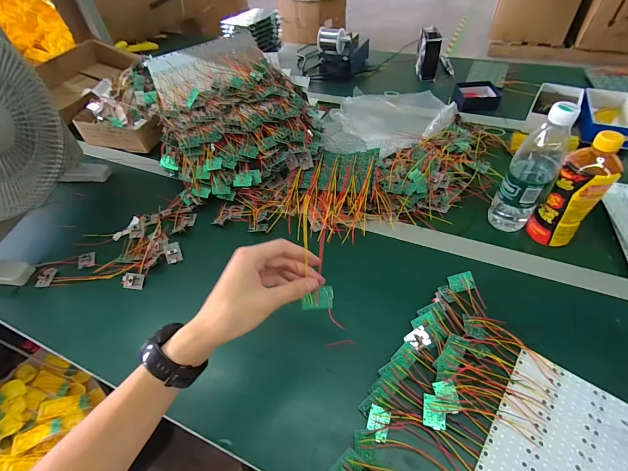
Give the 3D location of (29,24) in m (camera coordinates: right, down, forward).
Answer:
(-1.230, -0.912, 1.388)

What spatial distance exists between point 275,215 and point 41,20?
53.64 inches

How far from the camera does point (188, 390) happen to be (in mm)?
433

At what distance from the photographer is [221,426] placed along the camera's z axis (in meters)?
0.440

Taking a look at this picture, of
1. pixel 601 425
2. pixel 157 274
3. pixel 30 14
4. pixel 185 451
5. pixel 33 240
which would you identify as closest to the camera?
pixel 601 425

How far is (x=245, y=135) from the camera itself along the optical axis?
63.8 cm

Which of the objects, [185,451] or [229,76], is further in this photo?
[185,451]

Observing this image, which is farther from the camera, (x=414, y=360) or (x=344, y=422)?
(x=344, y=422)

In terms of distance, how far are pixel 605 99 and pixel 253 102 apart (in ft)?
2.915

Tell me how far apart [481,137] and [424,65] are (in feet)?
1.177

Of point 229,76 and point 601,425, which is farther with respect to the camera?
point 229,76

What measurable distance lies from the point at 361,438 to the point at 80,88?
1411mm

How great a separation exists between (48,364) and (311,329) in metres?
0.874

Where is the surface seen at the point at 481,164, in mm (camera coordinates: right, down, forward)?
(364, -154, 696)

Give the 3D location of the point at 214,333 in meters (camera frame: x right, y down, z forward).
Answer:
(-0.096, 0.094, 0.310)

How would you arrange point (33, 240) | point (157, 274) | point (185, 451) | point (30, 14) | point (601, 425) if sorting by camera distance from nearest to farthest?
point (601, 425) < point (157, 274) < point (33, 240) < point (185, 451) < point (30, 14)

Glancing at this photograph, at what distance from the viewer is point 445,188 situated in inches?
25.30

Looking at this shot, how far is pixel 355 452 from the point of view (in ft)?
1.191

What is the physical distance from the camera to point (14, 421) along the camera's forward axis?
2.749 ft

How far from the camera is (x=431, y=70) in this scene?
38.29 inches

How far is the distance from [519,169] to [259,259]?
1.593ft

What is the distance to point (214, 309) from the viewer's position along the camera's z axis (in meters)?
0.320

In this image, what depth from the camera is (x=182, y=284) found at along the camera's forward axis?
1.894 ft
